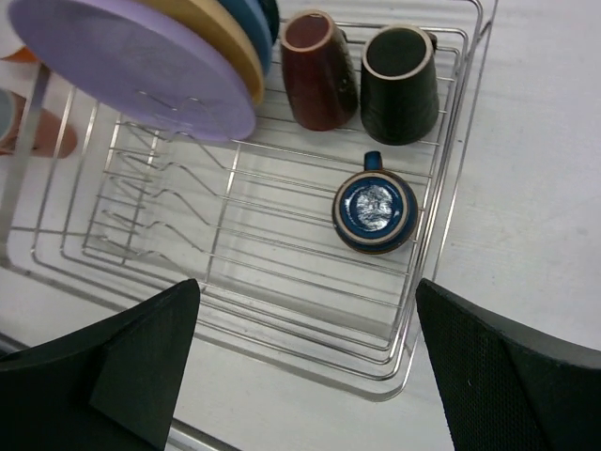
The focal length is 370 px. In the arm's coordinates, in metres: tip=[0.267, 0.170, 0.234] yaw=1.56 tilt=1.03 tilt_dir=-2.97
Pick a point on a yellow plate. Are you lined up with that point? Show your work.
Yellow plate: pixel (205, 18)
Spot straight below the gripper: (374, 276)
Error right in the image ≈ -0.087 m
Error up in the image ≈ 0.172 m
Image right, in the arm's axes = (cos(yaw), sin(yaw)) = (cos(1.56), sin(1.56)) = (0.011, 1.000)
Image up, in the arm's axes = (-sin(yaw), cos(yaw)) = (-1.000, 0.011)
Move = error right × image right + error up × image up = -0.087 × (0.011, 1.000) + 0.172 × (-1.000, 0.011) = (-0.173, -0.085) m
Goal = tip + move = (0.267, 0.170) + (-0.173, -0.085) = (0.094, 0.085) m
Length of the move = √((-0.173)² + (-0.085)²) = 0.193 m
Lined up (within 0.02 m)? 0.193 ≥ 0.02, so no
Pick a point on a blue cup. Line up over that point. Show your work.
Blue cup: pixel (374, 209)
Spot straight below the gripper: (374, 276)
Error right in the image ≈ 0.015 m
Error up in the image ≈ 0.046 m
Image right, in the arm's axes = (cos(yaw), sin(yaw)) = (cos(1.56), sin(1.56)) = (0.011, 1.000)
Image up, in the arm's axes = (-sin(yaw), cos(yaw)) = (-1.000, 0.011)
Move = error right × image right + error up × image up = 0.015 × (0.011, 1.000) + 0.046 × (-1.000, 0.011) = (-0.046, 0.016) m
Goal = tip + move = (0.267, 0.170) + (-0.046, 0.016) = (0.221, 0.186) m
Length of the move = √((-0.046)² + 0.016²) = 0.049 m
Lined up before the move (within 0.02 m)? 0.049 ≥ 0.02, so no
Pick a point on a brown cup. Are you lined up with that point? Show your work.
Brown cup: pixel (317, 72)
Spot straight below the gripper: (374, 276)
Error right in the image ≈ -0.027 m
Error up in the image ≈ 0.157 m
Image right, in the arm's axes = (cos(yaw), sin(yaw)) = (cos(1.56), sin(1.56)) = (0.011, 1.000)
Image up, in the arm's axes = (-sin(yaw), cos(yaw)) = (-1.000, 0.011)
Move = error right × image right + error up × image up = -0.027 × (0.011, 1.000) + 0.157 × (-1.000, 0.011) = (-0.157, -0.025) m
Goal = tip + move = (0.267, 0.170) + (-0.157, -0.025) = (0.110, 0.145) m
Length of the move = √((-0.157)² + (-0.025)²) = 0.159 m
Lined up (within 0.02 m)? 0.159 ≥ 0.02, so no
